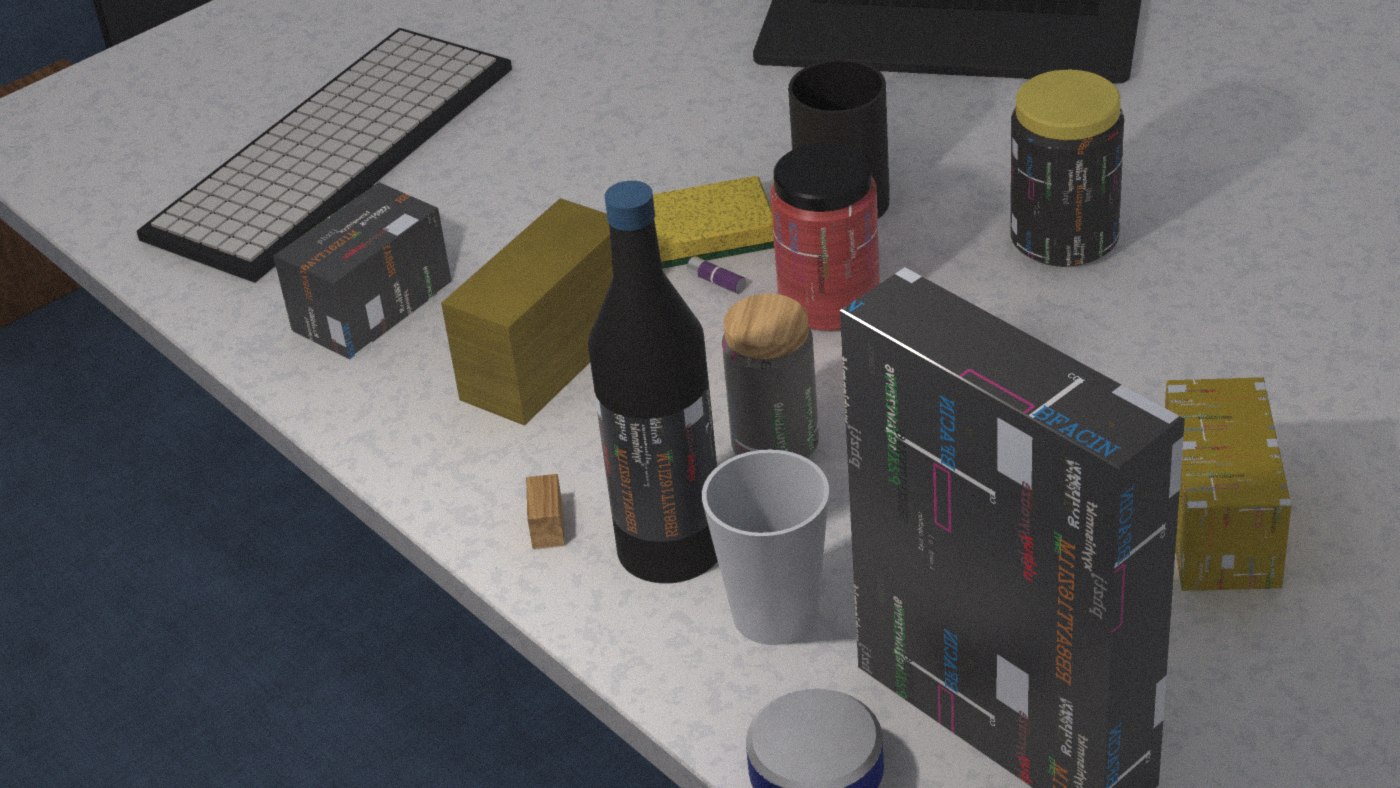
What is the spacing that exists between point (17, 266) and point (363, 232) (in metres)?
1.271

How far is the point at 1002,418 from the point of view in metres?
1.287

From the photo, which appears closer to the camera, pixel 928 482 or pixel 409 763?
pixel 928 482

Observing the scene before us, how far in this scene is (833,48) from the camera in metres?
2.109

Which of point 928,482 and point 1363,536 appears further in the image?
point 1363,536

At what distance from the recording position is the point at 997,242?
74.36 inches

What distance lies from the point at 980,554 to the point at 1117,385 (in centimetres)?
14.6

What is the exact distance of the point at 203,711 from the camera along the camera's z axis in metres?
2.450

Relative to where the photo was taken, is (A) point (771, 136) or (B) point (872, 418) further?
(A) point (771, 136)

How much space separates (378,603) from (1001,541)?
132.1 centimetres

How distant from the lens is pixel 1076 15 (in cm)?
211.9

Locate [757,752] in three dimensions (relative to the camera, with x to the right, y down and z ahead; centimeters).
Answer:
(3.5, 22.1, 145.0)

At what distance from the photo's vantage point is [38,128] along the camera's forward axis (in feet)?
7.001

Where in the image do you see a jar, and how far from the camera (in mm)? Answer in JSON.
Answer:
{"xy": [825, 229], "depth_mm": 1750}

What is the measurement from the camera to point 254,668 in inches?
98.10

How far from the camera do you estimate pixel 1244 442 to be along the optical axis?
1569 millimetres

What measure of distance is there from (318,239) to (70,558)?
961mm

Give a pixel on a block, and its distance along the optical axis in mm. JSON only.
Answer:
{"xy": [545, 511], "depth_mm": 1641}

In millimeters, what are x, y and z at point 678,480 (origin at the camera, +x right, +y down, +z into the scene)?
(-14, 57, 1561)
